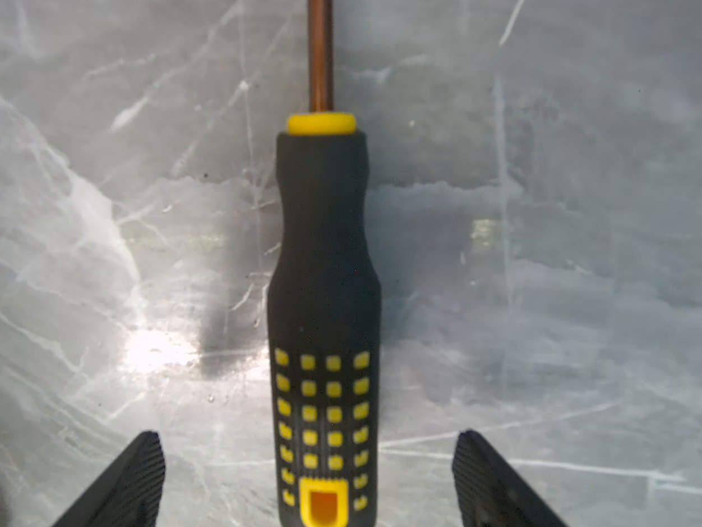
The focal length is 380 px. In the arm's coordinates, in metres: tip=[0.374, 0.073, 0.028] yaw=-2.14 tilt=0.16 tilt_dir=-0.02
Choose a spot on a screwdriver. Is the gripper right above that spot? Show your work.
Screwdriver: pixel (324, 316)
Spot straight below the gripper: (321, 457)
Offset right in the picture: about 0.001 m
Offset up in the picture: about 0.042 m
Picture right, in the arm's axes = (cos(yaw), sin(yaw)) = (cos(-2.14), sin(-2.14)) = (-0.539, -0.842)
Picture up, in the arm's axes = (-sin(yaw), cos(yaw)) = (0.842, -0.539)
Move = offset right * picture right + offset up * picture up = 0.001 * (-0.539, -0.842) + 0.042 * (0.842, -0.539) = (0.035, -0.023) m
Target = tip + move = (0.374, 0.073) + (0.035, -0.023) = (0.409, 0.050) m
Distance to move = sqrt(0.035^2 + (-0.023)^2) = 0.042 m
Lined up (within 0.02 m)? 0.042 >= 0.02, so no
